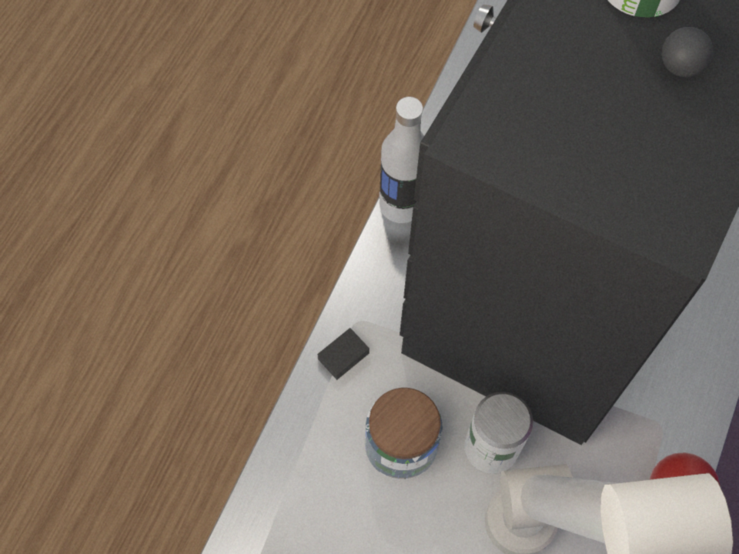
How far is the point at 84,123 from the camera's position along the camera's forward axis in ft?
7.91

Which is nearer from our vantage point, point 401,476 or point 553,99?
point 553,99

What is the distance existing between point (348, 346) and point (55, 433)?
101.5 cm

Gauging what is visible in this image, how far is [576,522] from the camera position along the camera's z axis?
86.1 centimetres

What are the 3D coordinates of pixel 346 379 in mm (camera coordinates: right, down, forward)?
(-29, 129, 1325)

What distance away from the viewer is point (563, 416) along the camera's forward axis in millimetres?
1243

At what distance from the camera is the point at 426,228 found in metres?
1.01

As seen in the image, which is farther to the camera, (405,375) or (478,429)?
(405,375)

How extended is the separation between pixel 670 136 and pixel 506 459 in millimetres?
463

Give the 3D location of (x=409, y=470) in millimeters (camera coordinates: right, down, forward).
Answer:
(46, 225, 1229)

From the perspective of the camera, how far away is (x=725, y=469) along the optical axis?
1.99 meters

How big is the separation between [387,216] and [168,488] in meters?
0.92

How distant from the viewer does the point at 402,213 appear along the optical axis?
1.39 meters

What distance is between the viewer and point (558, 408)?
1.23 metres

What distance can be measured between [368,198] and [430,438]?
47.50 inches

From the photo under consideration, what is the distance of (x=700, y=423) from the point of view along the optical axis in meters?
1.31

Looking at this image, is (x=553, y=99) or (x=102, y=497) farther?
(x=102, y=497)
